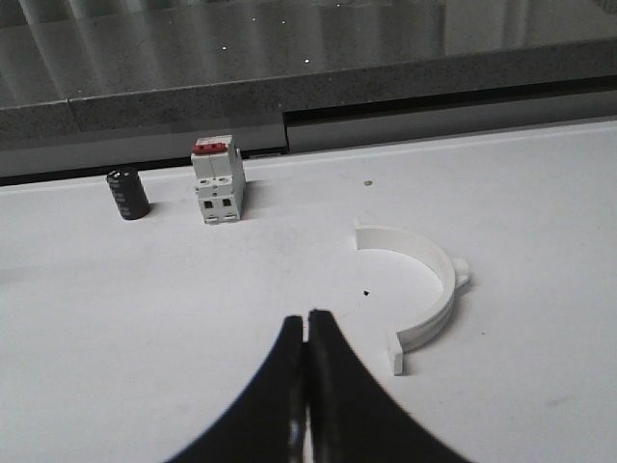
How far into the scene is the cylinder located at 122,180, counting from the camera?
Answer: ~46.2 cm
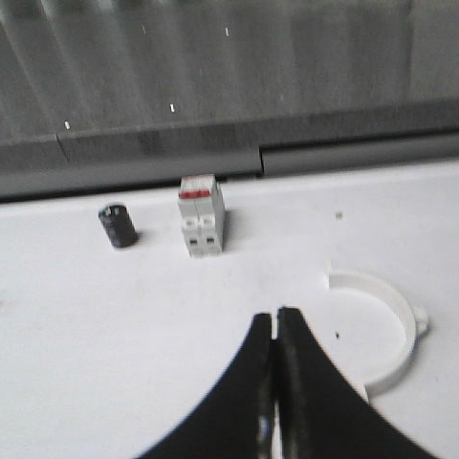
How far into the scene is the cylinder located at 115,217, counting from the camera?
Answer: ~49.6 cm
